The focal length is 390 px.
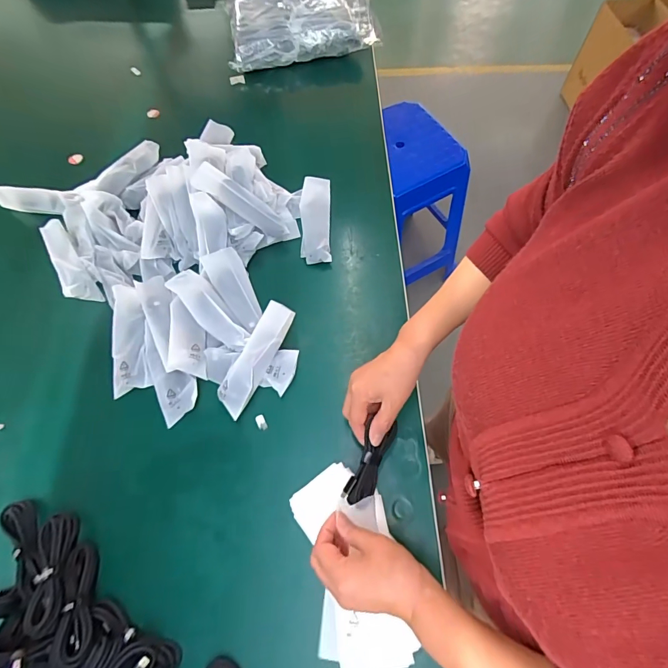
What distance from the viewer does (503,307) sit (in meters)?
0.23

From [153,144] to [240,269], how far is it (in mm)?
297

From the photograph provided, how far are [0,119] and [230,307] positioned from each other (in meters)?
0.81

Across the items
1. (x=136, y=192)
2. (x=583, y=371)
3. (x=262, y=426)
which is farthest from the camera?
(x=136, y=192)

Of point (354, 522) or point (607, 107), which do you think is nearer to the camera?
point (607, 107)

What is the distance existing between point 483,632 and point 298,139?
3.560 ft

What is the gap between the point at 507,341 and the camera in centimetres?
22.2

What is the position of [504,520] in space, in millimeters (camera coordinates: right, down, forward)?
(91, 98, 210)

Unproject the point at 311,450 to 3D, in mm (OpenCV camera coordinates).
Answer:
(-27, 148, 528)

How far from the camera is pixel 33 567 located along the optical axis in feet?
1.63

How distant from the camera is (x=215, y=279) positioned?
1.951 ft

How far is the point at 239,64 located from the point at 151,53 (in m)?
0.28

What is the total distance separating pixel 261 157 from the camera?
0.69 meters

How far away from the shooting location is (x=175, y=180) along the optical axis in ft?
2.08

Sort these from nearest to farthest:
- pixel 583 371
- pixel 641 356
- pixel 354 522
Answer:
pixel 641 356
pixel 583 371
pixel 354 522

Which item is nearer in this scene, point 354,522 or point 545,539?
point 545,539

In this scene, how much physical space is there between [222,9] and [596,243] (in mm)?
1131

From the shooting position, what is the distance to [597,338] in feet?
0.59

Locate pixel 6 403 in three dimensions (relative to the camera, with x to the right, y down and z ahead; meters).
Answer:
(-0.445, 0.091, 0.589)

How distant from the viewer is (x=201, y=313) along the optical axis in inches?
22.42

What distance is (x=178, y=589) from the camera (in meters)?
0.49

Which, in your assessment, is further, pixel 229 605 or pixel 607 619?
pixel 229 605

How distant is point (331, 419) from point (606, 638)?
15.54 inches
